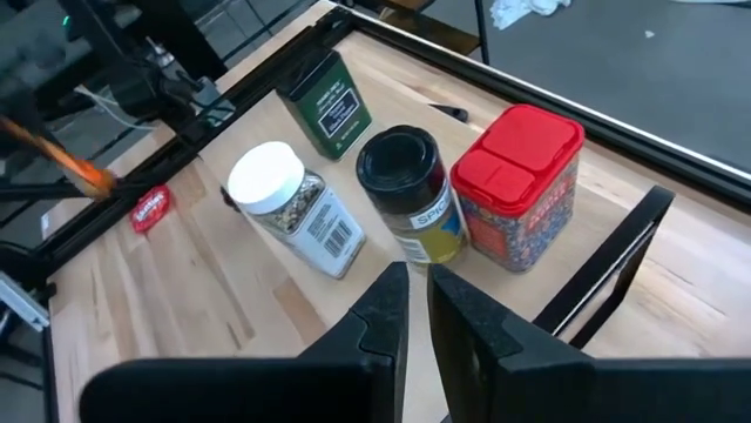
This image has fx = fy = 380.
Operator: what in-plane offset gets the end effector aligned with the green tin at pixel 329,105 in the wrist cam view
A. right by 0.056 m, then down by 0.029 m
B. left by 0.056 m, then up by 0.029 m
C. right by 0.056 m, then up by 0.029 m
D. left by 0.056 m, then down by 0.029 m
Robot: B
Operator: What's the left/right, up/down, in/out move that gets the jaws onto the red-capped jar at pixel 515,187?
A. right by 0.056 m, then up by 0.001 m, then forward by 0.087 m
B. left by 0.056 m, then up by 0.001 m, then forward by 0.087 m
Robot: A
Operator: Along the approach vector, what's the offset from the TCP to the green tin?
A. 0.236 m
B. 0.114 m
C. 0.164 m
D. 0.339 m
Robot: A
Operator: Is the white-capped jar at pixel 293,206 at a distance of less than 0.3 m from the tips of the gripper fingers?
A. No
B. Yes
Robot: B
Operator: Is the black-capped jar at pixel 408,187 within a radius of 0.05 m around the gripper fingertips?
A. No
B. Yes
Robot: A
